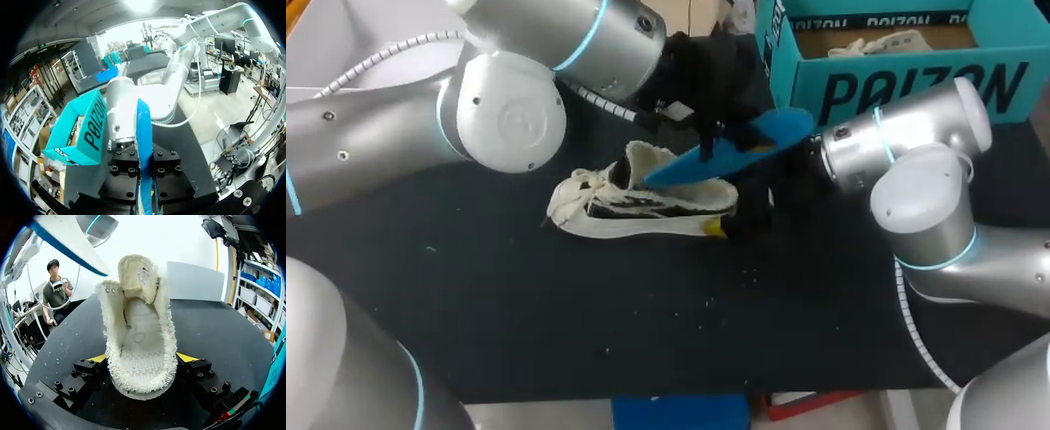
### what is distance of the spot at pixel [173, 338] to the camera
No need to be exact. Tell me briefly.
The camera is 9 cm from the spot at pixel [173, 338].

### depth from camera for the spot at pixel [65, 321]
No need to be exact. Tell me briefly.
That's 22 cm.

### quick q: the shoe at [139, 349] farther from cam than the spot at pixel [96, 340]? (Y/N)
N.

